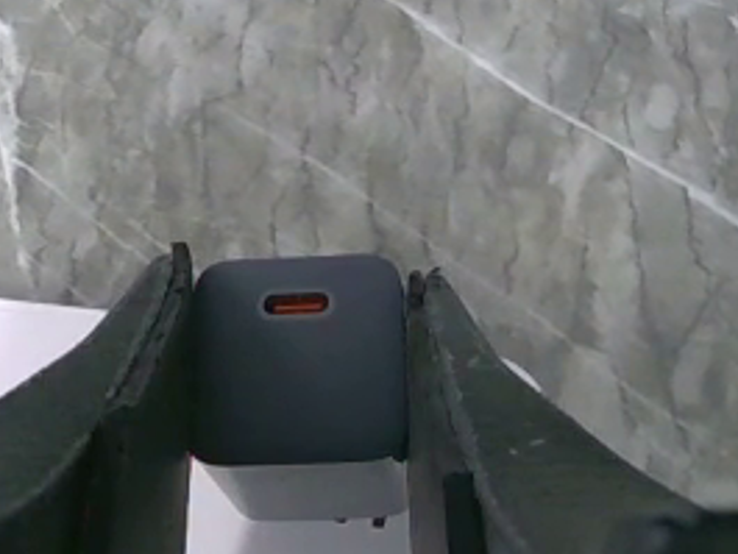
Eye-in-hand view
estimated 3D distance, the point at x=318, y=469 to the point at x=678, y=299 (m) = 0.150
closest between the point at x=330, y=212 and the point at x=318, y=469 = point at x=318, y=469
measured distance the point at x=182, y=471 to the point at x=330, y=212 (m) = 0.151
depth of the point at x=199, y=432 (m) = 0.091
closest to lens, the point at x=678, y=299 or the point at x=182, y=471 = point at x=182, y=471
camera depth of the point at x=563, y=374 (m) = 0.218
Euclidean the point at x=563, y=374–the point at x=341, y=140 (m) = 0.068
camera depth of the point at x=341, y=140 (m) = 0.235
